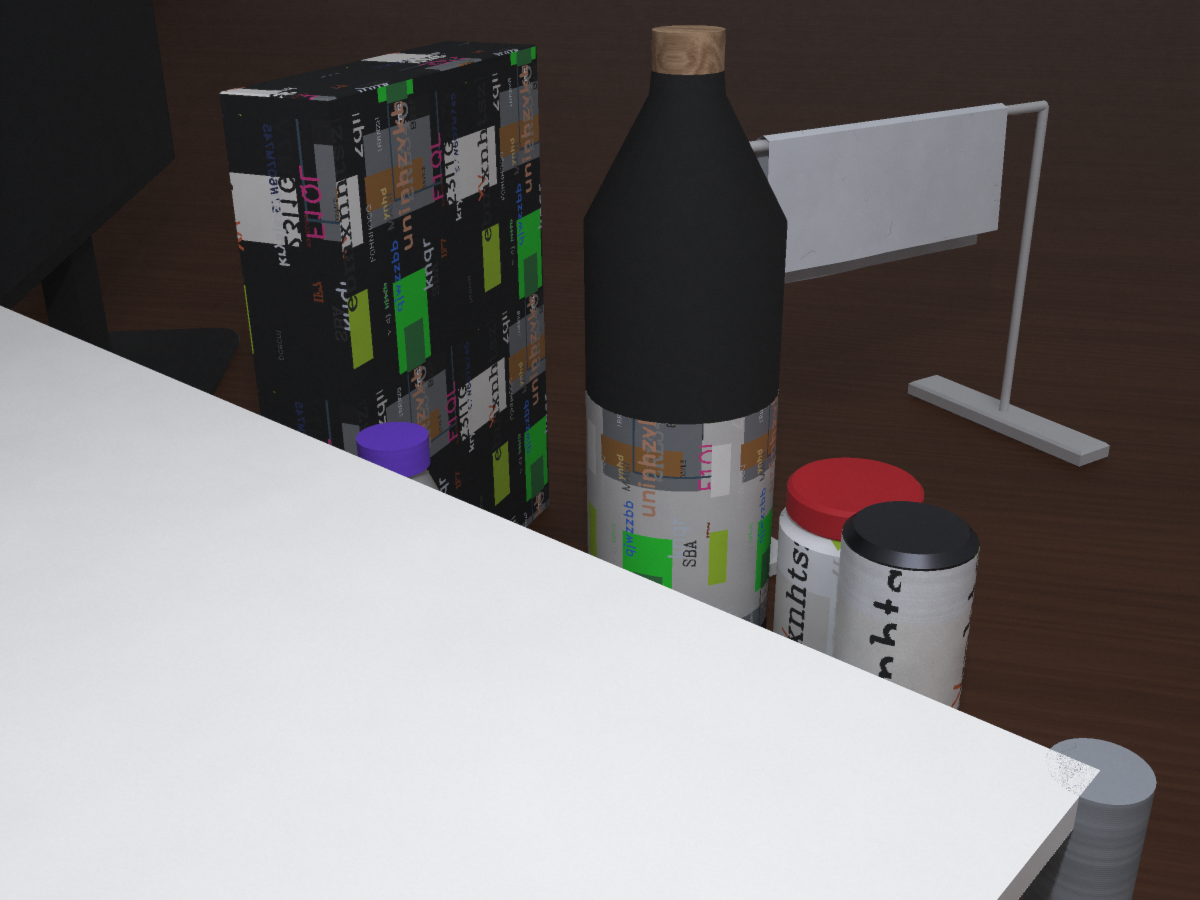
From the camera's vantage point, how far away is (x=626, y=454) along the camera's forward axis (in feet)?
1.820

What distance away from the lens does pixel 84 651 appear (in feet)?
0.830

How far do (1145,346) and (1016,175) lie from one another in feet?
2.227

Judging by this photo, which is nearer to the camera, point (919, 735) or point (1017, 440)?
point (919, 735)

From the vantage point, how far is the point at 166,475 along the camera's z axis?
1.074 feet

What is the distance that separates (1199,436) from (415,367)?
0.588 meters

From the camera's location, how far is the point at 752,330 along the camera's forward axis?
532 mm

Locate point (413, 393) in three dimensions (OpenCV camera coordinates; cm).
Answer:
(-9.3, -2.8, 63.4)

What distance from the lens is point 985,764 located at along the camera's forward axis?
0.218 metres

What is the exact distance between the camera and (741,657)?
0.249 metres

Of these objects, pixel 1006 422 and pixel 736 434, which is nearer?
pixel 736 434

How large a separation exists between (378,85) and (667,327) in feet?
0.570

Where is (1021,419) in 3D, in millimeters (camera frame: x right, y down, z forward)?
(301, -22, 906)

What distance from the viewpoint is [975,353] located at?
1066 mm

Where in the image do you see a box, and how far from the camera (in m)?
(401, 258), 0.603 m

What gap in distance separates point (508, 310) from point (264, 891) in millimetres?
544

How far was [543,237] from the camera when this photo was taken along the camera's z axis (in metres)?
1.420

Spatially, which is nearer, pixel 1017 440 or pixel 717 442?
pixel 717 442
